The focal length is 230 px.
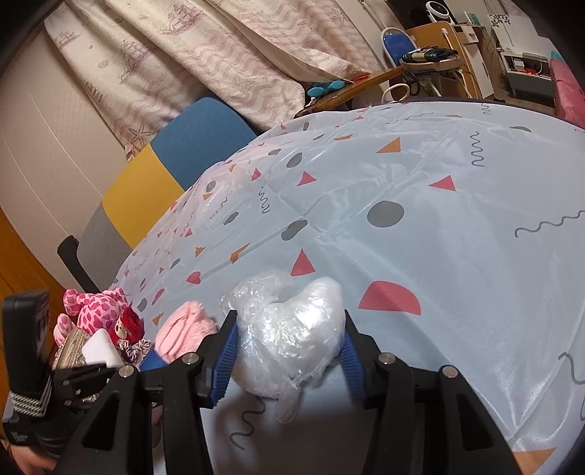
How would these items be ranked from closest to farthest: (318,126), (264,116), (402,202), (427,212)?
(427,212) < (402,202) < (318,126) < (264,116)

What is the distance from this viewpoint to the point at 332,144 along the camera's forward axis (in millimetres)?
315

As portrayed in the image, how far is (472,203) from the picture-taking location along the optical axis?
0.382 ft

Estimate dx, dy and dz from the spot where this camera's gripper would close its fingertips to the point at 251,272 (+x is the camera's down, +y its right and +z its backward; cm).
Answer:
(-1.9, -3.7, -9.2)

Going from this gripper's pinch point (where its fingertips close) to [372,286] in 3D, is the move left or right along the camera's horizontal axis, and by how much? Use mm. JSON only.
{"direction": "right", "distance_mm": 51}

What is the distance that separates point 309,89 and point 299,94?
66 mm

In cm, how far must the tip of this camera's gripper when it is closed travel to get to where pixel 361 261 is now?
6.3

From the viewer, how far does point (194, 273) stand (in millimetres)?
304

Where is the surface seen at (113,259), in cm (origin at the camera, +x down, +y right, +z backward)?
(2.0, -85.2, -86.5)

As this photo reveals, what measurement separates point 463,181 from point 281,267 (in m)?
0.176

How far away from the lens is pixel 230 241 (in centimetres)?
30.3

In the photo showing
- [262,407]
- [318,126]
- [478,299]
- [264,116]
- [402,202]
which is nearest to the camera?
[478,299]

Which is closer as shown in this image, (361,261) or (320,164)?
(361,261)

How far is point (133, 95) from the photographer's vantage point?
69.8cm

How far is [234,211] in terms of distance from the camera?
14.39 inches

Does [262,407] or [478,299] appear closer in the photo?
[478,299]

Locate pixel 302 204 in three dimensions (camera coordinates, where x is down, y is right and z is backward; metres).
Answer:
(-0.058, 0.017, -0.251)

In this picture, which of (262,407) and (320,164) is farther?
(320,164)

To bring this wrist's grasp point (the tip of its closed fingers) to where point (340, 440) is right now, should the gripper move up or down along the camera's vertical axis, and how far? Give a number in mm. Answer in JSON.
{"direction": "down", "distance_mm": 49}

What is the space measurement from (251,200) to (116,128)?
1.115 meters

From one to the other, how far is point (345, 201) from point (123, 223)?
1.021m

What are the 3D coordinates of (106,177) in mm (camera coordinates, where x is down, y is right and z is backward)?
(-438, -1020, -903)

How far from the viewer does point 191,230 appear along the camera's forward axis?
428mm

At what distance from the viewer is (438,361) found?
7.6cm

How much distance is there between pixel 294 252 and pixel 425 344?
138 mm

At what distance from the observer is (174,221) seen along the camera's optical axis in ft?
2.085
